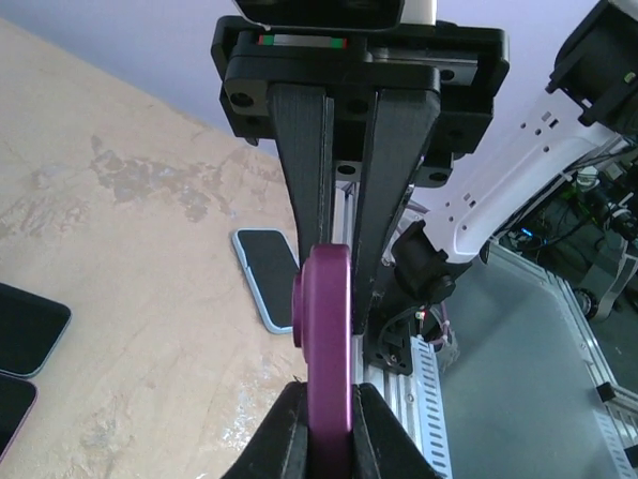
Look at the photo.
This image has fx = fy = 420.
Query: Looking down the gripper's axis, how far ahead of the tips is the purple phone at x=8, y=397?
Result: About 6.2in.
Query: From the jaws, how far left or right is the purple phone at x=8, y=397?
Result: Left: 9.3in.
